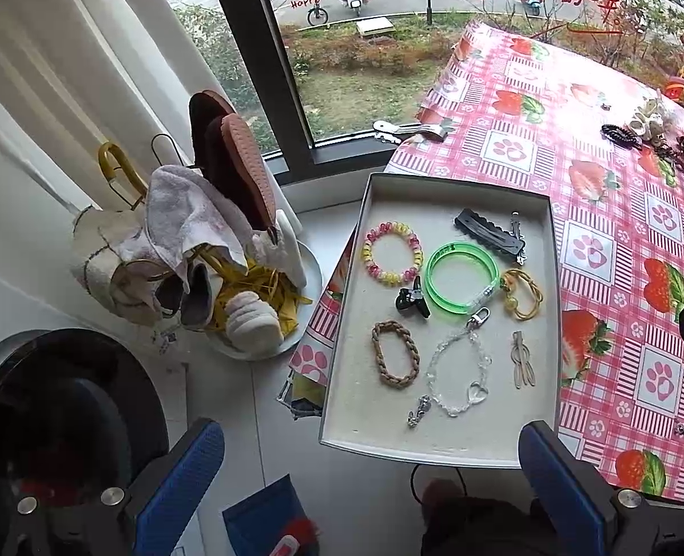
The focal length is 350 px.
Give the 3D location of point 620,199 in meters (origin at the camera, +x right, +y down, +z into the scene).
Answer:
(0.383, -0.125, 0.378)

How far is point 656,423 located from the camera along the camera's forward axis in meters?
0.254

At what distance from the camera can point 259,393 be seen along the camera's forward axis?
36.37 inches

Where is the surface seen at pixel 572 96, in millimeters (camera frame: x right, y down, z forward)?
(403, -348, 484)

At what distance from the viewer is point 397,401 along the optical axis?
0.320m

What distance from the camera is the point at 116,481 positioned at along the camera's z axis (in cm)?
53.4

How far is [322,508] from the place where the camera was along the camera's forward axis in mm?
768

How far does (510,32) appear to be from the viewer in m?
0.593

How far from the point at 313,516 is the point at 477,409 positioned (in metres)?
0.699

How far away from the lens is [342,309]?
335 millimetres

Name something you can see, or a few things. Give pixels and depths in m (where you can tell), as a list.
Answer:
- brown braided bracelet [394, 353]
- yellow cord bracelet [522, 294]
- shallow grey tray [485, 447]: 0.287 m
- washing machine [51, 421]
- black hair clip [488, 234]: 0.373 m
- green translucent bangle [460, 278]

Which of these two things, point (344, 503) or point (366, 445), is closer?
point (366, 445)

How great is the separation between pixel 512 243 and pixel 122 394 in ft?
2.306

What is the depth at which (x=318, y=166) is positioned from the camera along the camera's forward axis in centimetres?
99.1

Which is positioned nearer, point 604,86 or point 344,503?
point 604,86

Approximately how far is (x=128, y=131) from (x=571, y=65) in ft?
2.977

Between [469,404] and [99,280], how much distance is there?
23.29 inches

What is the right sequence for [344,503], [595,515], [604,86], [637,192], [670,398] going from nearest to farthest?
[595,515], [670,398], [637,192], [604,86], [344,503]
